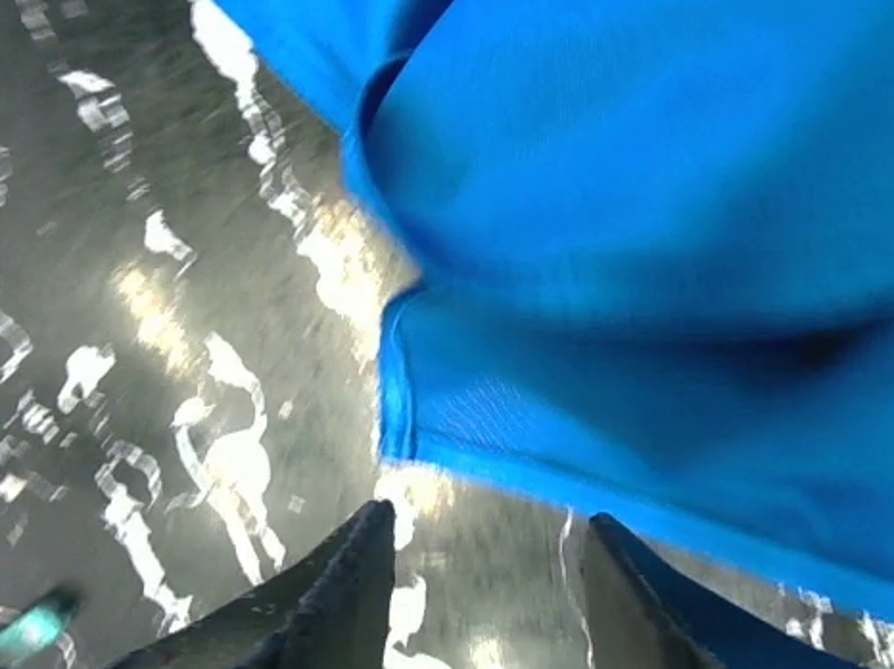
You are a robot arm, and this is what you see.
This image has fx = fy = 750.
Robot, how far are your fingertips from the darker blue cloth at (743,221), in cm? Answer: 7.6
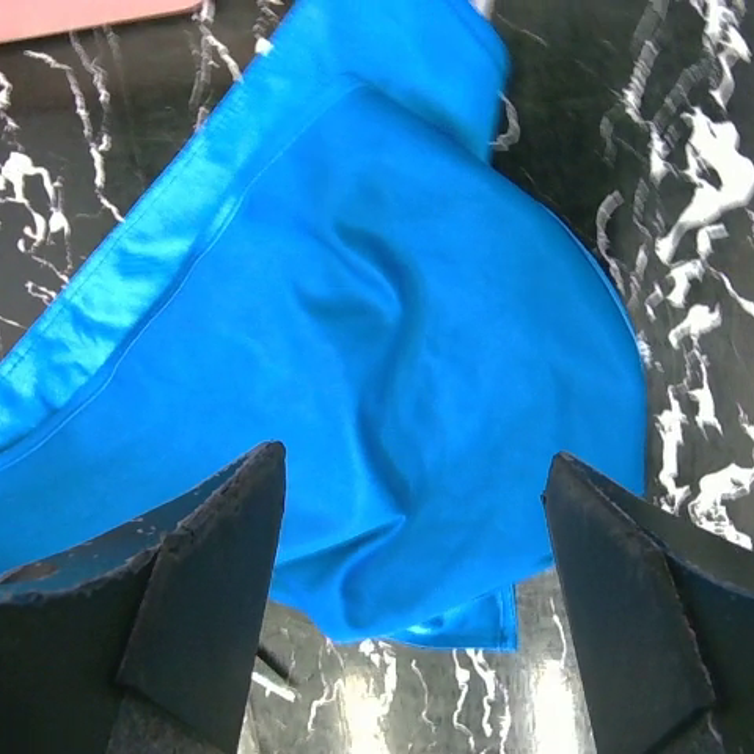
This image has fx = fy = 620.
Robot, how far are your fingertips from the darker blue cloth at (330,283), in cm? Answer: 13.2
